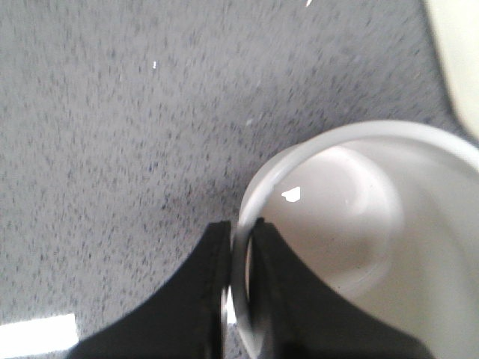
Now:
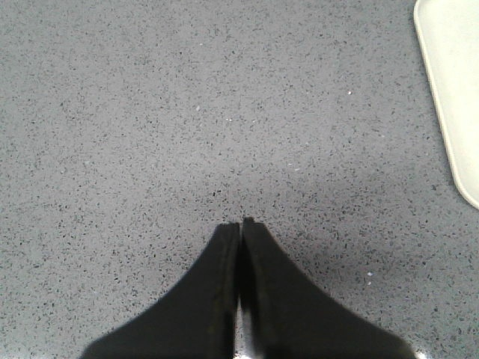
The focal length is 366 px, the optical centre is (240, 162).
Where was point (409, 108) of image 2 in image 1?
[388, 17]
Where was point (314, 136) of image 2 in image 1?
[266, 74]
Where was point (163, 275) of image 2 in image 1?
[103, 277]
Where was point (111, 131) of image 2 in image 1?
[10, 104]
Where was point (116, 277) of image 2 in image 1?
[49, 286]
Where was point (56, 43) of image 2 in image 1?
out of view
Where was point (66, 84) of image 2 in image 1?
out of view
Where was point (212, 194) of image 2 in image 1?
[148, 169]
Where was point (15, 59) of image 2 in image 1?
out of view
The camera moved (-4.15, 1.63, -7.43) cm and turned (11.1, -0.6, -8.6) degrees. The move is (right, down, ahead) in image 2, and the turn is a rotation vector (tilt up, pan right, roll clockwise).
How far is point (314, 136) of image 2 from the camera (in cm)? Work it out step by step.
In image 1: (266, 74)
Lens distortion: small
Corrected for the turn = (266, 74) rotated by (-11.1, 0.6, 8.6) degrees = (276, 151)
Shift in x = 276 - 314 = -38 px
Pixels from centre = 276 - 240 = 36 px
Depth = (focal length * move right - pixels from centre * move ahead) / shift = (366 * (-4.15) - 36 * (-7.43)) / (-38) = (-1518.9 - (-267.48)) / (-38) = -1251.42 / (-38) = 32.9 cm
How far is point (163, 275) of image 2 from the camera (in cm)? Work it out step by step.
In image 1: (103, 277)
Lens distortion: small
Corrected for the turn = (103, 277) rotated by (-11.1, 0.6, 8.6) degrees = (74, 336)
Shift in x = 74 - 163 = -89 px
Pixels from centre = 74 - 240 = -166 px
Depth = (focal length * move right - pixels from centre * move ahead) / shift = (366 * (-4.15) - (-166) * (-7.43)) / (-89) = (-1518.9 - 1233.38) / (-89) = -2752.28 / (-89) = 30.9 cm
